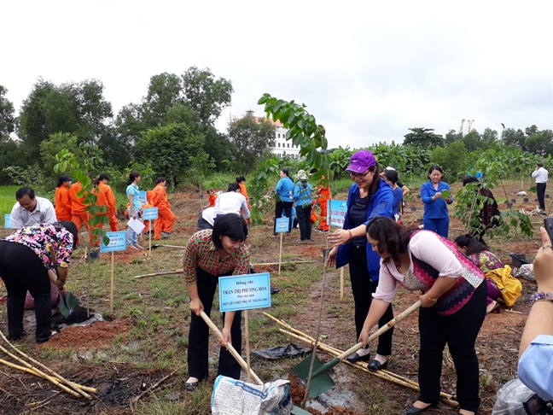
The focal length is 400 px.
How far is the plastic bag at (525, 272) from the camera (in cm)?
601.2
